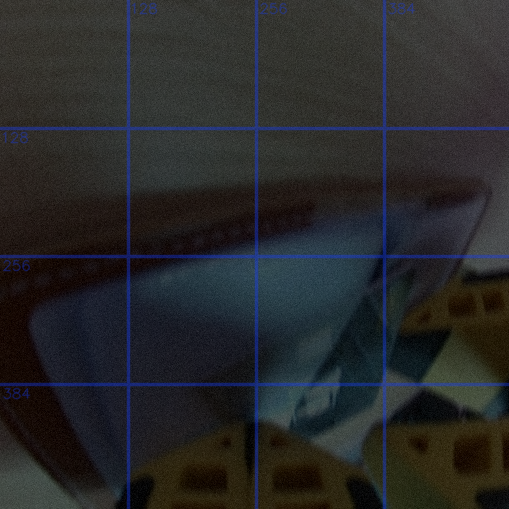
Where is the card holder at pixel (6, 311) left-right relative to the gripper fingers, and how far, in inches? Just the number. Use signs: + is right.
-1.3
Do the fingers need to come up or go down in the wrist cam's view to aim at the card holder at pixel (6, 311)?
up
